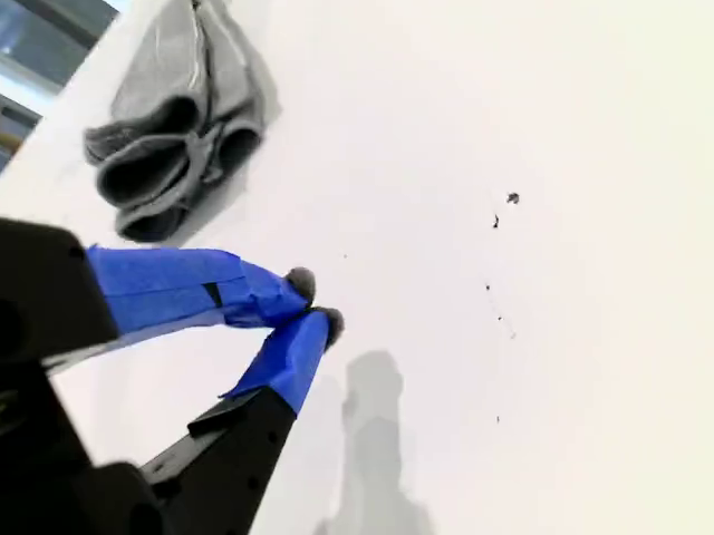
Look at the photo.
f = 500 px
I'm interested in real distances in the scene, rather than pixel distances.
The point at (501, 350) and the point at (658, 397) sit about 0.04m from each other.
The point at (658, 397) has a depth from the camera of 0.12m.
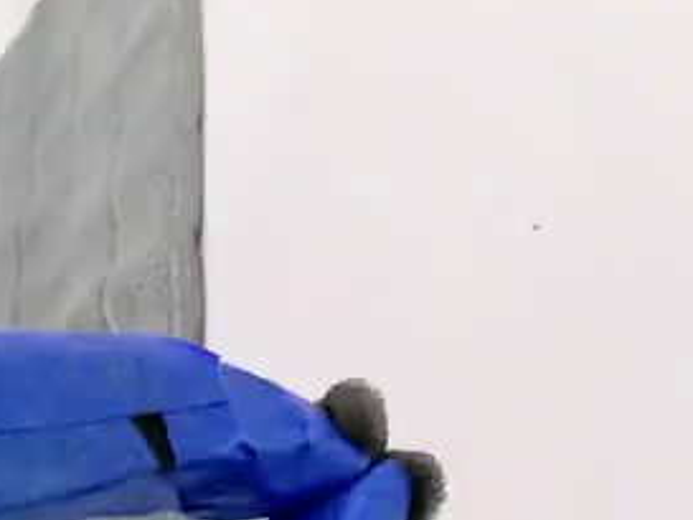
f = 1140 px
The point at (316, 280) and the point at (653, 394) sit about 0.09m from each other.
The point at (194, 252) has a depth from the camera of 0.27m.
